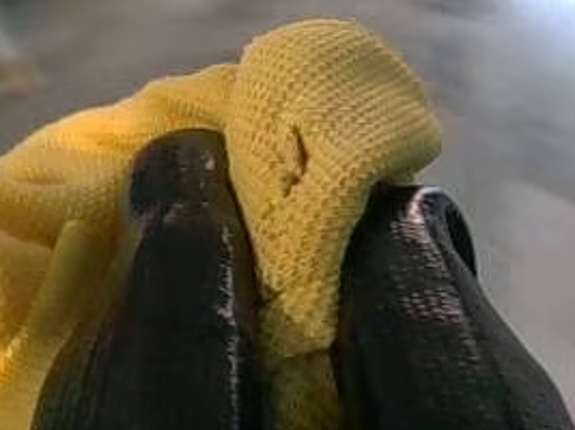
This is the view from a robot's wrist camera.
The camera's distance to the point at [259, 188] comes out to 7.4 cm.
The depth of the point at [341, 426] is 6.7 cm.
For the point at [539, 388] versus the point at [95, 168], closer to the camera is the point at [539, 388].
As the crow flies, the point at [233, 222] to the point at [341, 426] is 1.8 cm.
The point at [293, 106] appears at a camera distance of 7.5 cm.
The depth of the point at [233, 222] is 7.2 cm.
